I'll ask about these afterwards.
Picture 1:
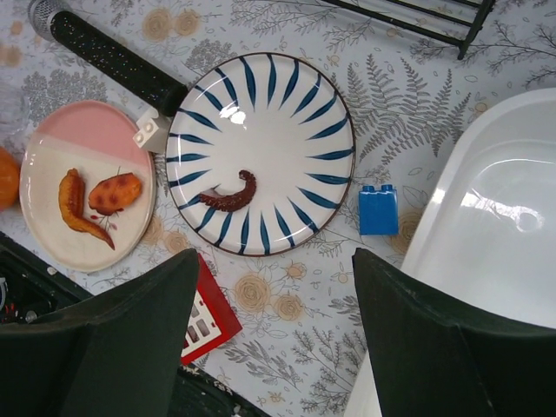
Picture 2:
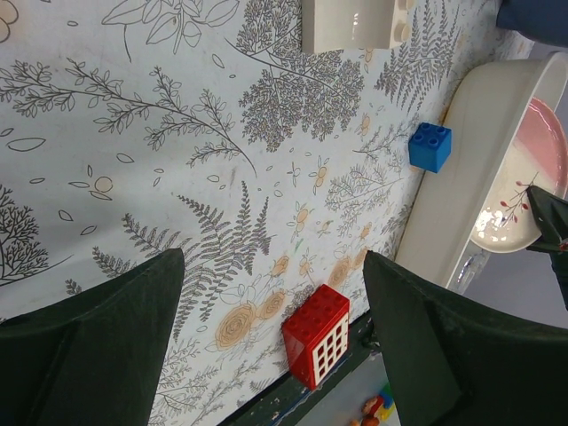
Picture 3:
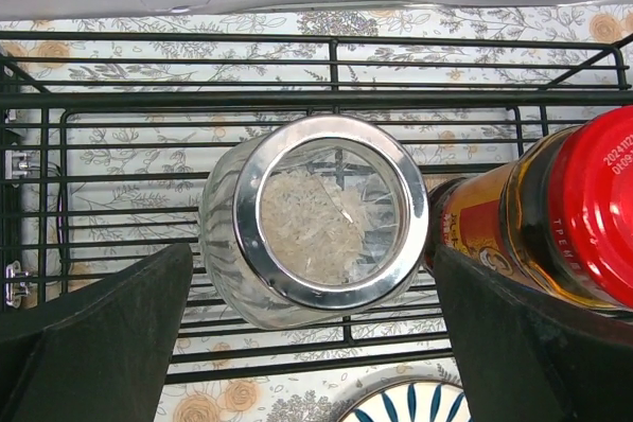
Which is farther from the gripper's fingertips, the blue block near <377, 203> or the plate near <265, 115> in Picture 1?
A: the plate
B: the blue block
A
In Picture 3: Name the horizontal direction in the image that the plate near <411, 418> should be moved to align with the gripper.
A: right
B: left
B
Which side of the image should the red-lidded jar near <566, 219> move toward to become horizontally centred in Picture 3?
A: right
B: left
B
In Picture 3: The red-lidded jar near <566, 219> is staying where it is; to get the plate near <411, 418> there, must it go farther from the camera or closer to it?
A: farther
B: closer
B
